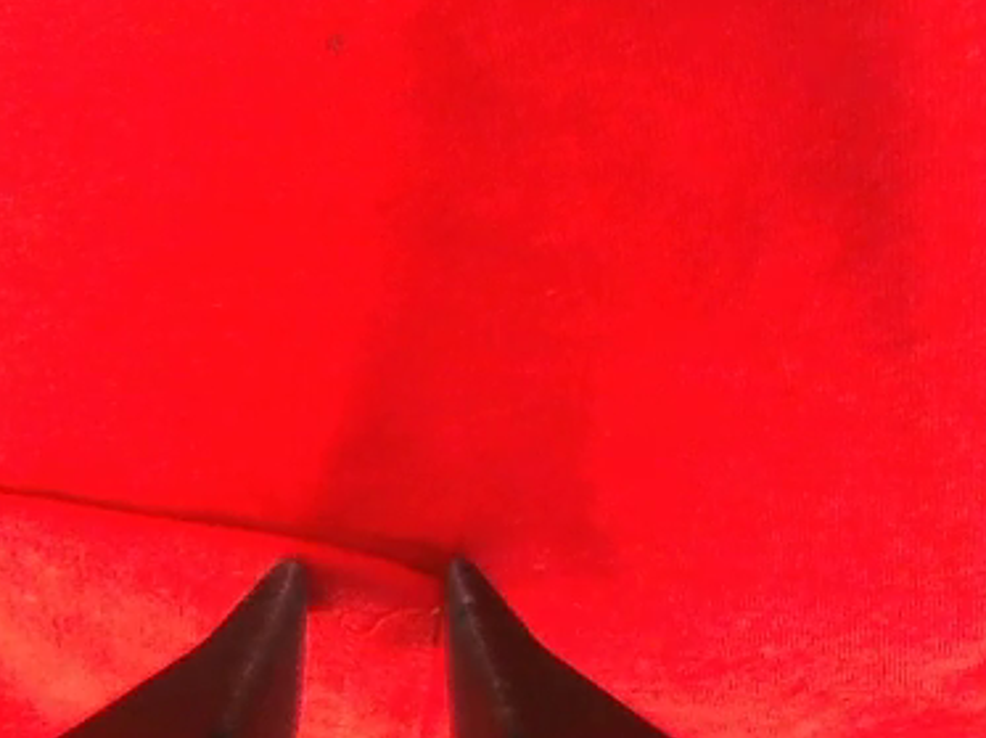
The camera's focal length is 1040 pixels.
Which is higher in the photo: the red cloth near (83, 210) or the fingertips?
The red cloth near (83, 210)
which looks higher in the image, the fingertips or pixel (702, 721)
The fingertips
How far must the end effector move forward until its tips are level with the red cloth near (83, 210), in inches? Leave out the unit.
0.5
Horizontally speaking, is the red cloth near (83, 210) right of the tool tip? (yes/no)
No
